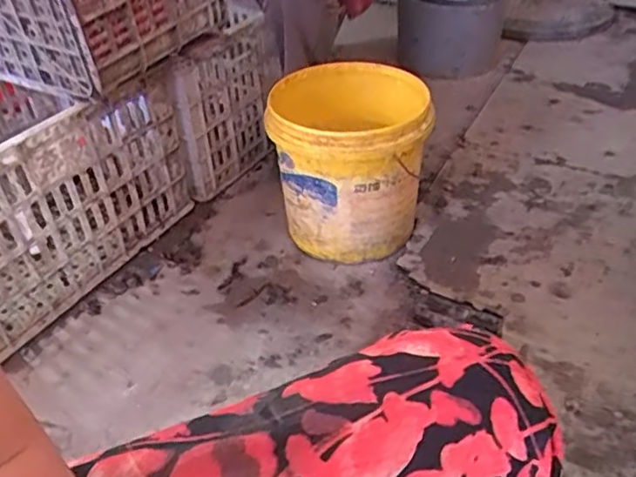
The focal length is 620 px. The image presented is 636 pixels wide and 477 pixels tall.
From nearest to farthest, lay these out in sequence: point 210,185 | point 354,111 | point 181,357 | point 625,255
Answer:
point 181,357 < point 625,255 < point 354,111 < point 210,185

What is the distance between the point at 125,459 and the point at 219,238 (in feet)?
2.909

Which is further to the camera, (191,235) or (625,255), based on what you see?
(191,235)

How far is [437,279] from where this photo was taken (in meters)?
1.028

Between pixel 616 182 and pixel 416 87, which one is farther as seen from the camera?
pixel 616 182

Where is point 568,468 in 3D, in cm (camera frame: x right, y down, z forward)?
(29.7, 27.3, 73.9)

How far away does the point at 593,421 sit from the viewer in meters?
0.793

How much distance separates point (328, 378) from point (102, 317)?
784mm

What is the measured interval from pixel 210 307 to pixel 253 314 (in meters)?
0.077

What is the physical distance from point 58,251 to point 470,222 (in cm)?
73.6

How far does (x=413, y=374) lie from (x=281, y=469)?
0.256 feet

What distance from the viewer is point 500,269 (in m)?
1.032

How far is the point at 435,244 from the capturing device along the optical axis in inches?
44.99

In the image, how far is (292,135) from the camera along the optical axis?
977 millimetres

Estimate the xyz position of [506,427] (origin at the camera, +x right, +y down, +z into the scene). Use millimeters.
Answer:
(92, 92, 303)

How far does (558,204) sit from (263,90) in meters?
0.664

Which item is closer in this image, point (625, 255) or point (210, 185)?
point (625, 255)

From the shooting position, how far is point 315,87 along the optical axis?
1.183 meters

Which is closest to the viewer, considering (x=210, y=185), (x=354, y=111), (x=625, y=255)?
(x=625, y=255)

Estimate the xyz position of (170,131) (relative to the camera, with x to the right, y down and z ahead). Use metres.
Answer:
(-0.274, -0.200, 1.156)

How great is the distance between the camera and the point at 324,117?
118.9 cm

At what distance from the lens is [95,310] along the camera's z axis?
3.395 ft

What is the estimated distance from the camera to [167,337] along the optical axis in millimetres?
972
